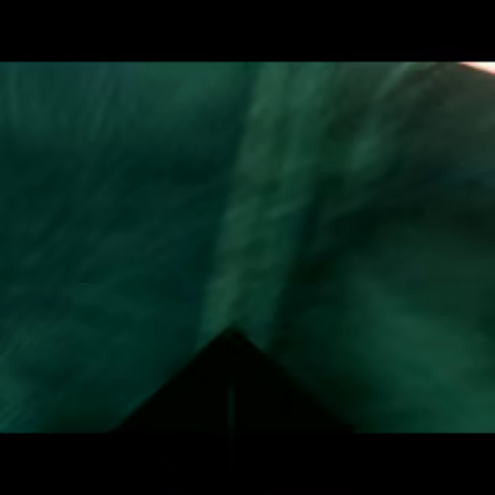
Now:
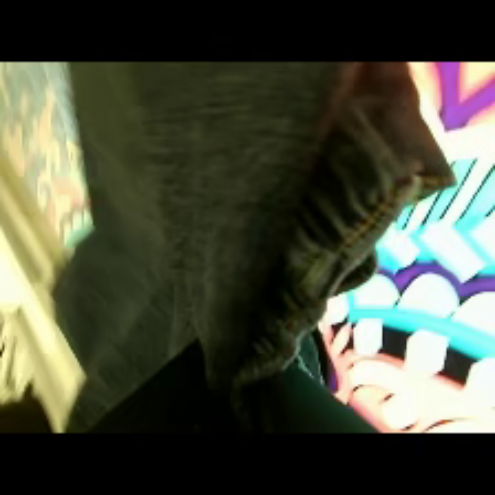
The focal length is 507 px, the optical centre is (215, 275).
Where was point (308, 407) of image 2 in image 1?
on the gripper
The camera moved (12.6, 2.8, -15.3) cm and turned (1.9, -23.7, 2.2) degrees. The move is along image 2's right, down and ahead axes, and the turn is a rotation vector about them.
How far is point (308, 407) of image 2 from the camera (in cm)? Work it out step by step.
Same point in image 1: it moves with the camera, so can't triangulate
Depth ≈ 11.1 cm
